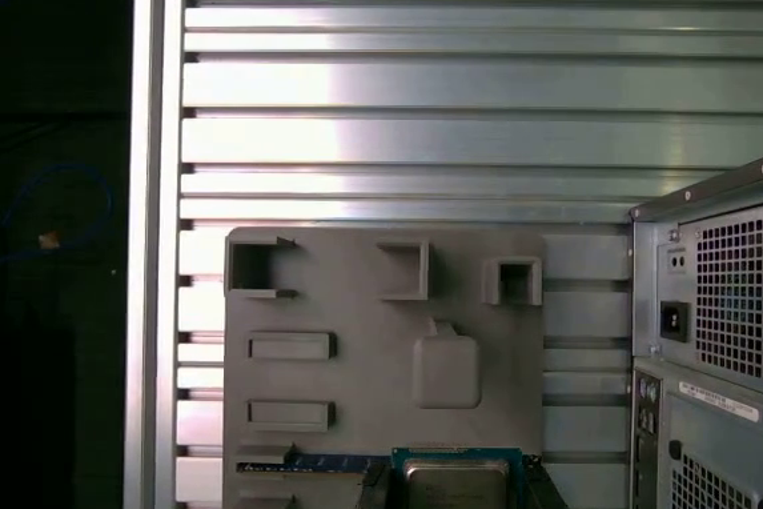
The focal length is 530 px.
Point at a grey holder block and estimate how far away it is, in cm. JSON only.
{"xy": [448, 383], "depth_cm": 22.1}
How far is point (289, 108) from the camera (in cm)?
37.1
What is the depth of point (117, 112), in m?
1.218
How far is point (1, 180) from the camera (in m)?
1.227
